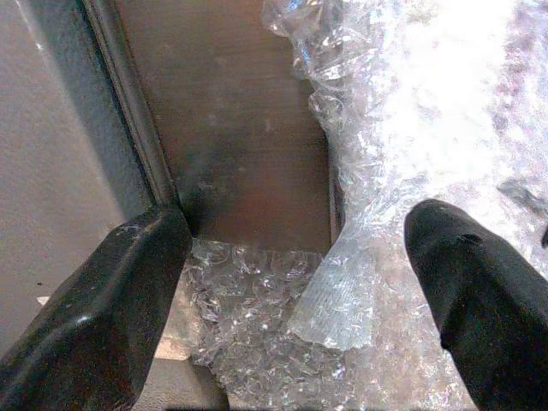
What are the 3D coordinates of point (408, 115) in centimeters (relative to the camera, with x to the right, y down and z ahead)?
(3.2, -2.2, 8.6)

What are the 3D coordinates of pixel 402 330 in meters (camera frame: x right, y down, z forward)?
(0.040, 0.041, 0.111)

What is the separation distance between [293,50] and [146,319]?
66 mm

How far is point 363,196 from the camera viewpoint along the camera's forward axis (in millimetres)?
93

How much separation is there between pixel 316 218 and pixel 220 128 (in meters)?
0.039

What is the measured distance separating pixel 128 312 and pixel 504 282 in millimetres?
68

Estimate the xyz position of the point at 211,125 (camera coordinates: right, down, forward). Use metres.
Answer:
(-0.016, -0.020, 0.087)

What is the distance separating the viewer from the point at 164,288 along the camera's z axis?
0.081m

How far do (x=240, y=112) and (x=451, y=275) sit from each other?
0.203 feet

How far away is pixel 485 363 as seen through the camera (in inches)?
2.58

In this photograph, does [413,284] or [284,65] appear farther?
[413,284]

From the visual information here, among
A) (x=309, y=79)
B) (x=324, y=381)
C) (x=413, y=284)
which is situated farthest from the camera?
(x=324, y=381)

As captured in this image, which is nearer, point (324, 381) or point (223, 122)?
point (223, 122)

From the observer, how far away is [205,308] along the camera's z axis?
0.129 metres

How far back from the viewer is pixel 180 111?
0.091 meters

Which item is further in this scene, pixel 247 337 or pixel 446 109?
pixel 247 337

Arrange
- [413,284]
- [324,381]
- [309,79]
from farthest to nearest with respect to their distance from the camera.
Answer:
[324,381] → [413,284] → [309,79]

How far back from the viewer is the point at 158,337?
0.257 feet

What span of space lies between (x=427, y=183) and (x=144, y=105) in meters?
0.078

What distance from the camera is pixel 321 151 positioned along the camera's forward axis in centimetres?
9.0

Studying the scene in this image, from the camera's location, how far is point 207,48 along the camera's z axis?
0.272 feet

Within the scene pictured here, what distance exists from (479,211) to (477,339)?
0.050 metres

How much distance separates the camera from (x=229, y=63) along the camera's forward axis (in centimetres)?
8.4
